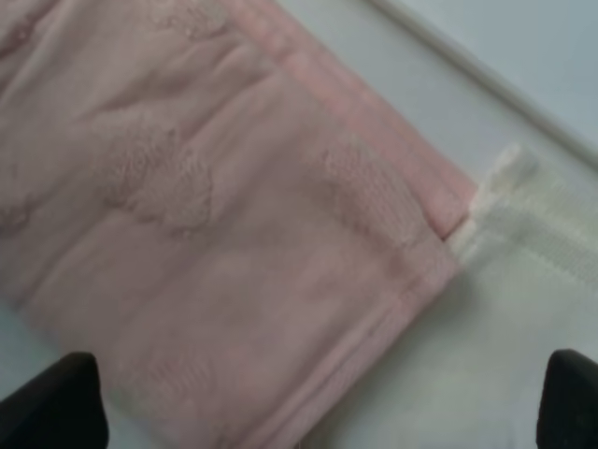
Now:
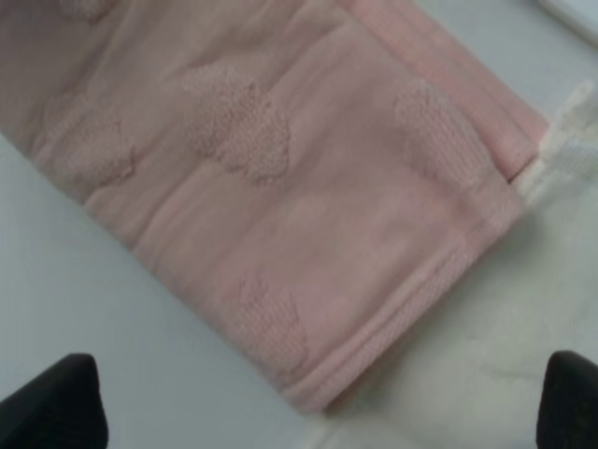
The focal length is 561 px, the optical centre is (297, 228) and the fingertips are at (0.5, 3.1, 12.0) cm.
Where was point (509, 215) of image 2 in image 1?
[445, 273]
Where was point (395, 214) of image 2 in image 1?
[325, 272]
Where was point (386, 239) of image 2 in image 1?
[315, 300]
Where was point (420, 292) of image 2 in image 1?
[354, 356]
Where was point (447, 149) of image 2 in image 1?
[379, 203]
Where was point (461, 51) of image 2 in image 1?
[388, 112]
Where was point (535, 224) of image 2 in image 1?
[469, 284]
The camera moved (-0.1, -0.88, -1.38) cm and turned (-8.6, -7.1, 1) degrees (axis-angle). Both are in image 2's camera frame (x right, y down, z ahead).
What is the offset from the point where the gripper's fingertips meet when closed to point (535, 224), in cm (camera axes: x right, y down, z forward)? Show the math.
In image 1: (469, 284)
Lens distortion: small
With the camera's turn undone = (469, 284) rotated by (8.6, 7.1, -1) degrees = (548, 196)
Disparity in y = 196 - 224 = -28 px
Pixels from centre = 196 - 228 = -32 px
Depth = (focal length * move down - pixels from centre * move ahead) / disparity = (561 * (-0.88) - (-32) * (-1.38)) / (-28) = (-493.68 - 44.16) / (-28) = -537.84 / (-28) = 19.2 cm
Right of the camera = (x - centre x) * depth / focal length = (535 - 297) * 19.2 / 561 = 8.1 cm
Down from the camera = (y - centre y) * depth / focal length = (224 - 228) * 19.2 / 561 = -0.1 cm
Offset = (right, down, depth) - fingertips = (8.1, -0.1, 19.2) - (0.5, 3.1, 12.0) = (7.6, -3.2, 7.2) cm
Would closing now pinch that exact spot? no
